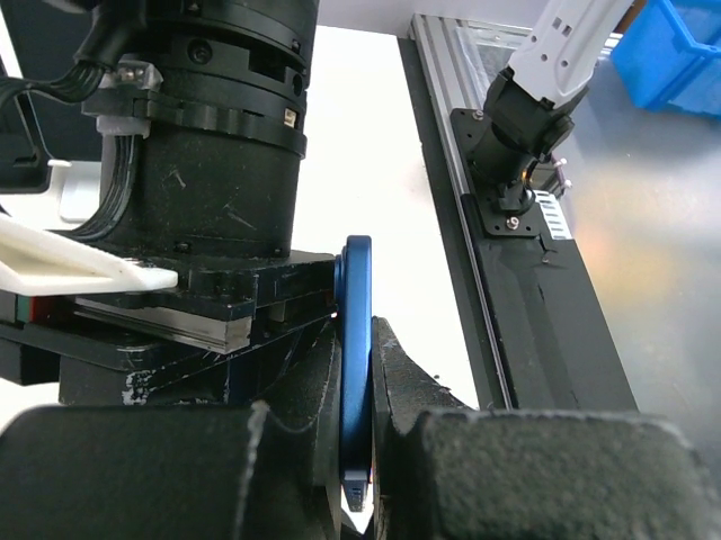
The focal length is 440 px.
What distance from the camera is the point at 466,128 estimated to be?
57.2cm

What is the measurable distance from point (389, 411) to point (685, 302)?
58.9 cm

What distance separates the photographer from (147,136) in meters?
0.112

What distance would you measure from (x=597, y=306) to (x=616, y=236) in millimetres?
118

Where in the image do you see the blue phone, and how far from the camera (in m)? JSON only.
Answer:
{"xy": [358, 293], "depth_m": 0.127}

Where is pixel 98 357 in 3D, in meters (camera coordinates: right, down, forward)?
(-0.056, 0.017, 0.092)

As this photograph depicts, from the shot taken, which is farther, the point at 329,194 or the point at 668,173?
the point at 668,173

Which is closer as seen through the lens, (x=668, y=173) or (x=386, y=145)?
(x=386, y=145)

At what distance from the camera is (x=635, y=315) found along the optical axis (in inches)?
19.59

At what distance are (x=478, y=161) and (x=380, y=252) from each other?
175 millimetres

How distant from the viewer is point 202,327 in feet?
0.311

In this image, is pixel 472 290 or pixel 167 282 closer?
pixel 167 282

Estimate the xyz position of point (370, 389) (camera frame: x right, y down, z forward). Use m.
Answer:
(0.002, 0.028, 0.108)

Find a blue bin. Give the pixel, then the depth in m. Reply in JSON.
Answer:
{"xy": [676, 56], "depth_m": 0.618}

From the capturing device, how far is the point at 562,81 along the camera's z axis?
388mm

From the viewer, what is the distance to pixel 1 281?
0.073 m

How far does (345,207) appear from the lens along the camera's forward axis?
0.481 metres

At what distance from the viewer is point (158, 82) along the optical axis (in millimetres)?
110

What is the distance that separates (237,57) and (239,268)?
5.6 cm
